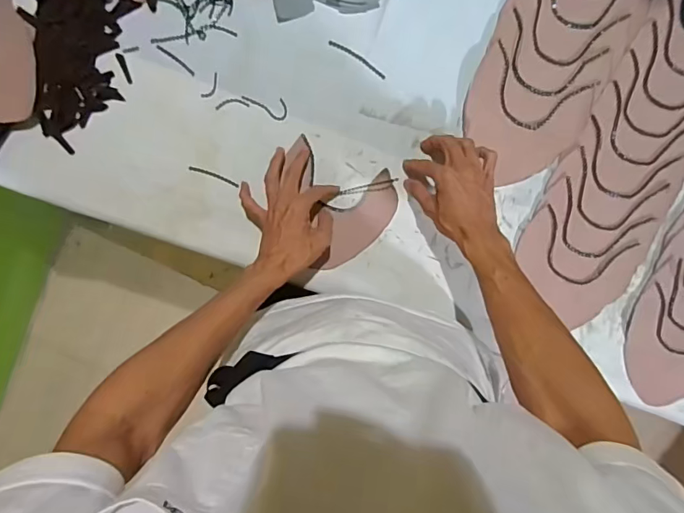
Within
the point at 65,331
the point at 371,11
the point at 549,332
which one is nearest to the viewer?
the point at 549,332

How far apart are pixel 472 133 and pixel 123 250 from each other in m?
1.275

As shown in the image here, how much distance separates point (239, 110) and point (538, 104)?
1.326 ft

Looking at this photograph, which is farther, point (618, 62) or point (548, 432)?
point (618, 62)

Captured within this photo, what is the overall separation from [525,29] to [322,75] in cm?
27.2

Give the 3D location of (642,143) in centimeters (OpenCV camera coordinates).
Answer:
(40.6, -15.3, 61.8)

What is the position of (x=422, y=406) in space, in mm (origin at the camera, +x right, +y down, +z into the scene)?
(61, 113, 346)

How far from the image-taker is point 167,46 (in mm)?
611

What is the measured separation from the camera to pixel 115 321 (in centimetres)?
155.4

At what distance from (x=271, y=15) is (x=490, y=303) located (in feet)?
1.509

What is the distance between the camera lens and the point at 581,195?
2.062 ft

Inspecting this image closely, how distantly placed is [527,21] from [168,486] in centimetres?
64.6

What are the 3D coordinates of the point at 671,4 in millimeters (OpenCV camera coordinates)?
(425, -324, 589)

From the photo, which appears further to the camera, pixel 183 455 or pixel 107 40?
pixel 107 40

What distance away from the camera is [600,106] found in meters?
0.610

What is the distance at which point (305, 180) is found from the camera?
62.6cm

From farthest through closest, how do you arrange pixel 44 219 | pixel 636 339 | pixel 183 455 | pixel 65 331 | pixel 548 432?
pixel 65 331 > pixel 44 219 > pixel 636 339 > pixel 548 432 > pixel 183 455

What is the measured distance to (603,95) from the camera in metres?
0.607

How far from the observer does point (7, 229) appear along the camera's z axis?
1.242 metres

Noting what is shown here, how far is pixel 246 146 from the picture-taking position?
2.068ft

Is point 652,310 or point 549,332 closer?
point 549,332

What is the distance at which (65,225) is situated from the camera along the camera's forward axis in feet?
4.696

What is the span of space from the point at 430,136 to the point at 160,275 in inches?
48.35
